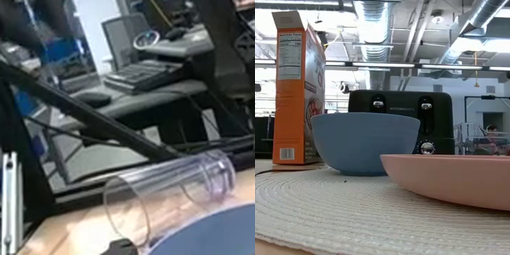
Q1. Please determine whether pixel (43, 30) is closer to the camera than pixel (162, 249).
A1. no

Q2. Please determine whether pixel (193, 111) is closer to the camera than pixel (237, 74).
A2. no

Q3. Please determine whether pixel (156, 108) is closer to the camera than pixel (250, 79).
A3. no

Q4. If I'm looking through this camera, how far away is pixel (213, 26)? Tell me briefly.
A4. Depth: 69 centimetres.

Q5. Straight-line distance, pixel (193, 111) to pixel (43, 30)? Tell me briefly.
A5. Best guess: 84 centimetres.

